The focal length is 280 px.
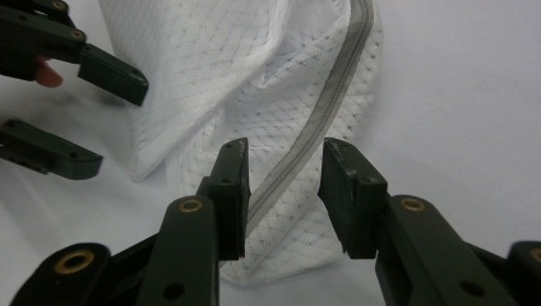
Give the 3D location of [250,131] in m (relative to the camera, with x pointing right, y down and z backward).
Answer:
(-0.011, -0.012, -0.162)

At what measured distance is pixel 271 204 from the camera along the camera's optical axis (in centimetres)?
14.1

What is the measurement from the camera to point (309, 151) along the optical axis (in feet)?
0.46

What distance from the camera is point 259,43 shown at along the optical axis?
15.3 centimetres

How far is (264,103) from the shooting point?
0.16 metres

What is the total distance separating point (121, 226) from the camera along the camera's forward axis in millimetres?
155

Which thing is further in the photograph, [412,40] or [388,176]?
[412,40]

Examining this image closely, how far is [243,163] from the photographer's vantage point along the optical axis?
3.33 inches

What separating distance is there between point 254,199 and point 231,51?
0.08 metres

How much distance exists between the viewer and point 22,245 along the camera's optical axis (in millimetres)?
163

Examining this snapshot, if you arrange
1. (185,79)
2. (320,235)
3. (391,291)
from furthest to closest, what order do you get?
(185,79) → (320,235) → (391,291)

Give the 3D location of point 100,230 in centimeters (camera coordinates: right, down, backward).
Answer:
(-9.7, 4.4, -15.7)

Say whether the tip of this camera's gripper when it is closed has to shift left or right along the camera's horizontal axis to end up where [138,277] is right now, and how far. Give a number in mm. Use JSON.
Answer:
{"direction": "left", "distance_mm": 37}

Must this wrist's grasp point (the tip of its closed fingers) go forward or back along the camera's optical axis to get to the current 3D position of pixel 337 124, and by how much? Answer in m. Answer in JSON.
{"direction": "forward", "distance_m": 0.038}

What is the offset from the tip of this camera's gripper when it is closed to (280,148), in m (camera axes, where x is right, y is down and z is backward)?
(-0.003, -0.009, -0.037)

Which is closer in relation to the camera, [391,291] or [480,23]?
[391,291]

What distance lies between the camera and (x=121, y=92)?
0.586ft

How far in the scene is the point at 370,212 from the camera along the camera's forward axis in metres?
0.07

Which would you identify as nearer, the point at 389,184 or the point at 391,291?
the point at 391,291

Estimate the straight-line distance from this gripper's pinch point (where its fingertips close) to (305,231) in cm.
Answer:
4.0

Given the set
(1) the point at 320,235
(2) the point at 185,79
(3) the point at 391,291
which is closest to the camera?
(3) the point at 391,291

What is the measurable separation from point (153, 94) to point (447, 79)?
0.17 metres

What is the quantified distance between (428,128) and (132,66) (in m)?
0.18

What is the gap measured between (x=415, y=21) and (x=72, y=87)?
9.99 inches

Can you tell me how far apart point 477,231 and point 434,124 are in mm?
56

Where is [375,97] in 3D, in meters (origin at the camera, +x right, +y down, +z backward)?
(0.060, -0.031, -0.157)

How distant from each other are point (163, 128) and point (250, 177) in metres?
0.06
